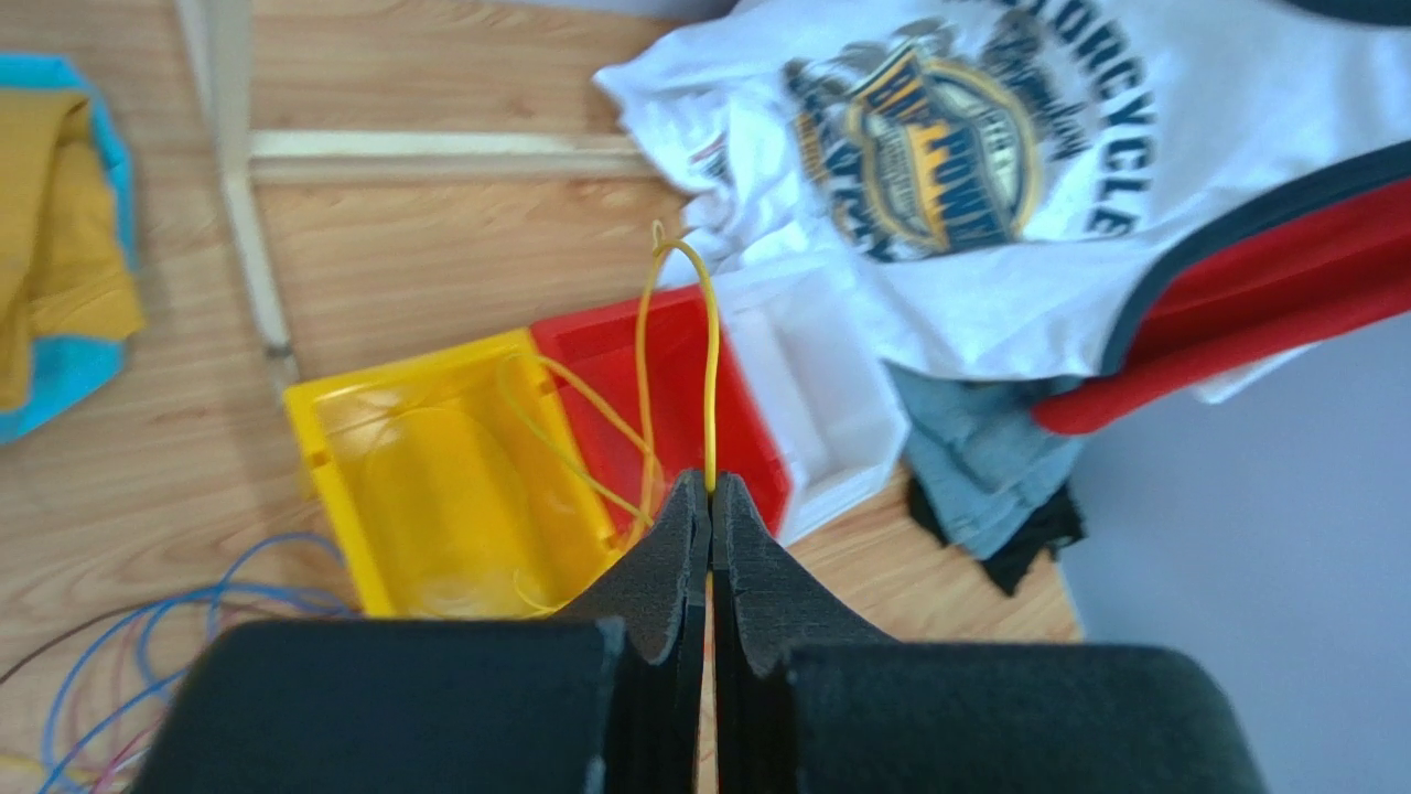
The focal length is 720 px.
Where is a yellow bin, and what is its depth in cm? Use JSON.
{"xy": [472, 530], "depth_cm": 41.0}
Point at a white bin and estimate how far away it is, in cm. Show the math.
Location: (820, 384)
Opposite edges: (787, 266), (850, 507)
Span in pixels = sqrt((850 - 787)**2 + (507 - 266)**2) = 249 px
Actual span ~ 17.8 cm
Distance = focal length * actual span / span in pixels = 720 * 17.8 / 249 = 51.5 cm
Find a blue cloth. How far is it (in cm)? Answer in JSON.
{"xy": [992, 464], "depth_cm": 59.6}
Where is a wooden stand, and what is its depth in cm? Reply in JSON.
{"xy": [271, 156], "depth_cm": 36.8}
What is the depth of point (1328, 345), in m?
0.530
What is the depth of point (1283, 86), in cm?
39.0
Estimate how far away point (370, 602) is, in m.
0.306
